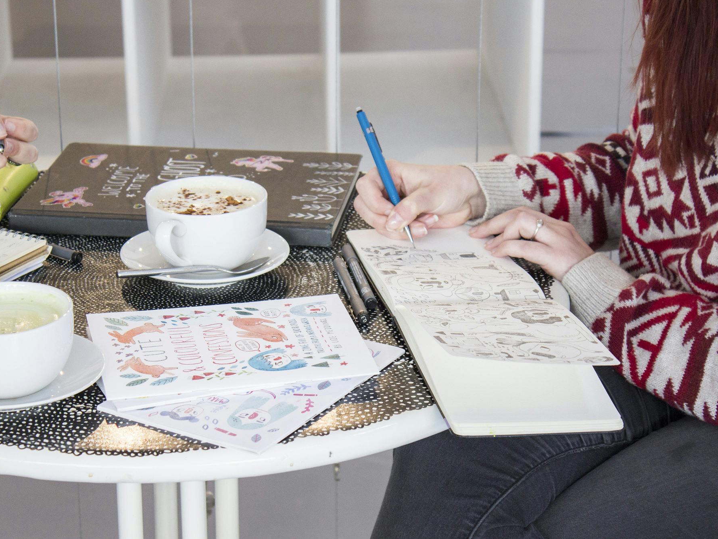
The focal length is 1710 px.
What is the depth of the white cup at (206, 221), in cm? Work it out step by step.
Edge pixels: (146, 218), (266, 218)
True span across the view ~ 9.9 cm
Span in pixels = 266 - 146 = 120 px
Distance = focal length * true span / span in pixels = 1710 * 9.9 / 120 = 141.1 cm
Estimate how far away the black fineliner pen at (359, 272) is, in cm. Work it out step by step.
Edge pixels: (344, 243), (374, 309)
True span across the view ~ 6.1 cm
Span in pixels = sqrt((374 - 344)**2 + (309 - 243)**2) = 72 px
Distance = focal length * true span / span in pixels = 1710 * 6.1 / 72 = 144.9 cm
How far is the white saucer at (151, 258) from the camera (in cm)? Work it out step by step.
Edge pixels: (120, 255), (288, 254)
True span across the view ~ 14.4 cm
Span in pixels = sqrt((288 - 120)**2 + (255 - 254)**2) = 168 px
Distance = focal length * true span / span in pixels = 1710 * 14.4 / 168 = 146.6 cm
